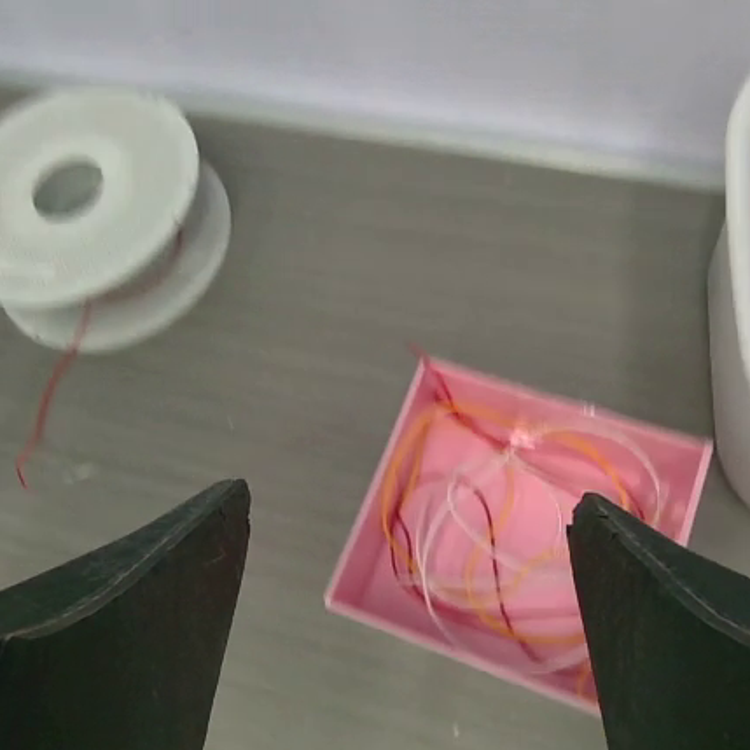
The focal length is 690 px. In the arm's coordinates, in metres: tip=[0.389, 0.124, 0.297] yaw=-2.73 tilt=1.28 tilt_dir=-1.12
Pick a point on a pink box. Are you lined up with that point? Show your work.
Pink box: pixel (511, 453)
Spot straight below the gripper: (470, 633)
Gap right in the picture ≈ 0.028 m
Gap up in the picture ≈ 0.110 m
Picture right, in the arm's axes = (cos(yaw), sin(yaw)) = (cos(-2.73), sin(-2.73)) = (-0.916, -0.400)
Picture up, in the arm's axes = (-sin(yaw), cos(yaw)) = (0.400, -0.916)
Move = gap right × picture right + gap up × picture up = 0.028 × (-0.916, -0.400) + 0.110 × (0.400, -0.916) = (0.018, -0.112) m
Target = tip + move = (0.389, 0.124) + (0.018, -0.112) = (0.407, 0.012) m
Distance to move = √(0.018² + (-0.112)²) = 0.113 m
Lined up (within 0.02 m)? 0.113 ≥ 0.02, so no
